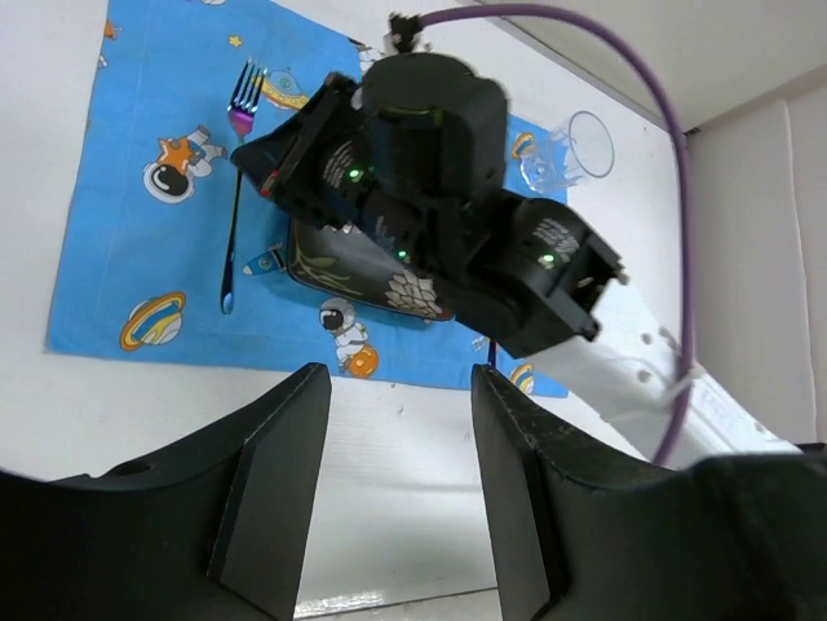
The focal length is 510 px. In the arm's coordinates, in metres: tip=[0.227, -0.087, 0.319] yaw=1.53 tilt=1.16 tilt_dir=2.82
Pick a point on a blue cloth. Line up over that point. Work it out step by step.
Blue cloth: pixel (136, 290)
Where the gripper would land: (200, 399)
Offset right in the image ~ -0.054 m
Offset up in the image ~ 0.083 m
Image right, in the arm's axes = (cos(yaw), sin(yaw)) = (cos(1.53), sin(1.53)) = (0.041, 0.999)
Image up, in the arm's axes = (-sin(yaw), cos(yaw)) = (-0.999, 0.041)
Move = offset right * image right + offset up * image up = -0.054 * (0.041, 0.999) + 0.083 * (-0.999, 0.041) = (-0.085, -0.051) m
New position = tip + move = (0.227, -0.087) + (-0.085, -0.051) = (0.142, -0.138) m
Distance to move = sqrt((-0.085)**2 + (-0.051)**2) = 0.099 m
Lined up before the move (within 0.02 m)? 0.099 >= 0.02, so no
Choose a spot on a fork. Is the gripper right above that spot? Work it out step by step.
Fork: pixel (246, 97)
Where the gripper would land: (200, 399)
Offset right in the image ~ 0.011 m
Offset up in the image ~ 0.258 m
Image right, in the arm's axes = (cos(yaw), sin(yaw)) = (cos(1.53), sin(1.53)) = (0.041, 0.999)
Image up, in the arm's axes = (-sin(yaw), cos(yaw)) = (-0.999, 0.041)
Move = offset right * image right + offset up * image up = 0.011 * (0.041, 0.999) + 0.258 * (-0.999, 0.041) = (-0.257, 0.022) m
New position = tip + move = (0.227, -0.087) + (-0.257, 0.022) = (-0.030, -0.065) m
Distance to move = sqrt((-0.257)**2 + 0.022**2) = 0.258 m
Lined up (within 0.02 m)? 0.258 >= 0.02, so no
